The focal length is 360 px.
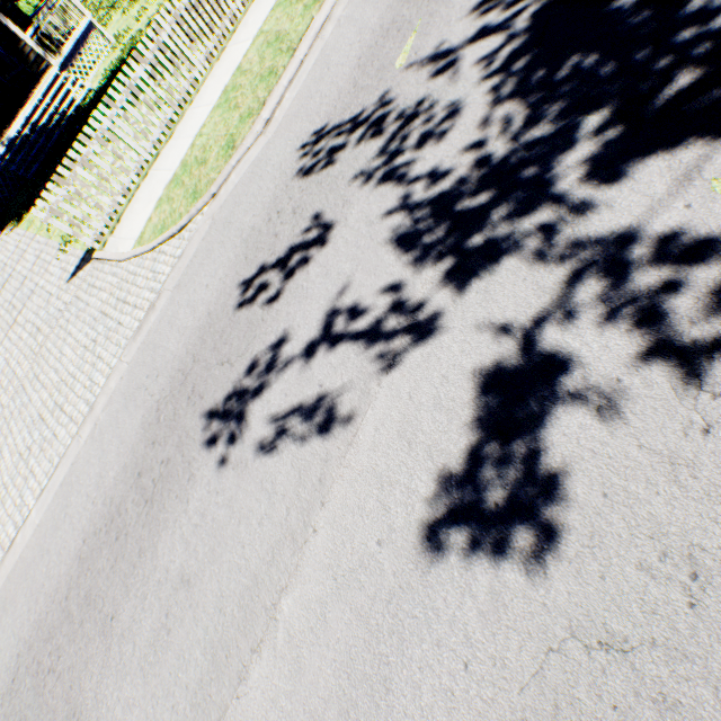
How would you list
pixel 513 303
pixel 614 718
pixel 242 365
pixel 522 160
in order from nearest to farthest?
pixel 614 718, pixel 513 303, pixel 522 160, pixel 242 365

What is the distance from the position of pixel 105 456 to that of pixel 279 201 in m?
4.47

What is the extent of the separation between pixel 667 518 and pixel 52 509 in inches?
287

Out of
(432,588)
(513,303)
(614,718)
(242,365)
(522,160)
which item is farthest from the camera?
(242,365)

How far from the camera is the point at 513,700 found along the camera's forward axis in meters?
2.22

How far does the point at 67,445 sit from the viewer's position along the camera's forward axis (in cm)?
579

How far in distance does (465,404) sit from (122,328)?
6.02 metres

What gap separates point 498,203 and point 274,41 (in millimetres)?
6835

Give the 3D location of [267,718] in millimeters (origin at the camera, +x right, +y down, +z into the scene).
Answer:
(-742, 2856, 2879)

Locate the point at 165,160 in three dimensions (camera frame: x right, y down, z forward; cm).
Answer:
(-424, -433, 781)

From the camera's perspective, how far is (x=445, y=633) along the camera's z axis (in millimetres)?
2506

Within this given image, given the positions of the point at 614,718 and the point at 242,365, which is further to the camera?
the point at 242,365

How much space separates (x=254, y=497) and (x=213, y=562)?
29.9 inches

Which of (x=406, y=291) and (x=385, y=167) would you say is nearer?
(x=406, y=291)

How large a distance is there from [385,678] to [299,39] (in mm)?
9278

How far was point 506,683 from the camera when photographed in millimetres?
2266

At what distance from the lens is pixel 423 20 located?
518 cm

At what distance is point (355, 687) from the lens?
2.66 metres

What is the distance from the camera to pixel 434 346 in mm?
3299

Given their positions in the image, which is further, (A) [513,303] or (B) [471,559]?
(A) [513,303]

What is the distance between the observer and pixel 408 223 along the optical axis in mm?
3965

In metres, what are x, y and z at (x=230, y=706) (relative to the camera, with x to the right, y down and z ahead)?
(-1.10, 2.94, 3.06)

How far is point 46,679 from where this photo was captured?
421 cm
